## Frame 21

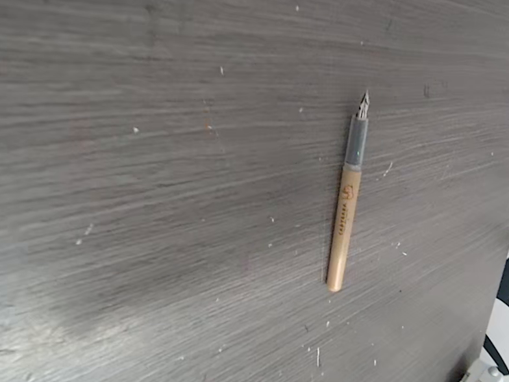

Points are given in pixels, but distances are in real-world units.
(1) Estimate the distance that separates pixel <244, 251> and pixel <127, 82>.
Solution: 10.2 cm.
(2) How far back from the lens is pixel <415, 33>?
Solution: 27.5 cm.
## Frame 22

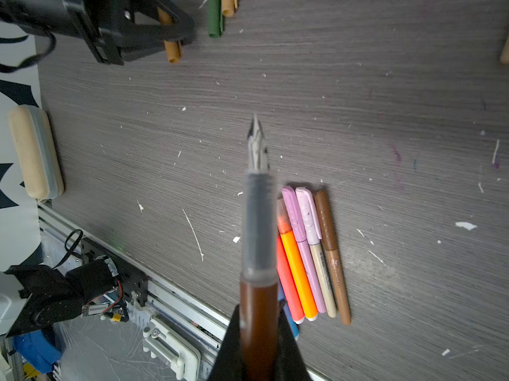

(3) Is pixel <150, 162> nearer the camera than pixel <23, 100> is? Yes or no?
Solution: Yes.
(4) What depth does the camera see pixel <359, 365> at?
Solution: 23.1 cm.
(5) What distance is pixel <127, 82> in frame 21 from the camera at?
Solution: 17.2 cm.
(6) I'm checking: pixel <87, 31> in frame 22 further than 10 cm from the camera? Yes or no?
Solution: Yes.
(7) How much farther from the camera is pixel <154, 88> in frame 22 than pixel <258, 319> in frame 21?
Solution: 5.0 cm.
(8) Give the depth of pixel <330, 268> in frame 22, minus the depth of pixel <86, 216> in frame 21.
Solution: 4.3 cm.
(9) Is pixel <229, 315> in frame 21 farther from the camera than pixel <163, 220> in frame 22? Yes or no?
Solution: No.
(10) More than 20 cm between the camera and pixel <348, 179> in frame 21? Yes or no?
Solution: Yes.
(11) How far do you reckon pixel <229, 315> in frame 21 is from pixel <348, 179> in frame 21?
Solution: 10.1 cm.
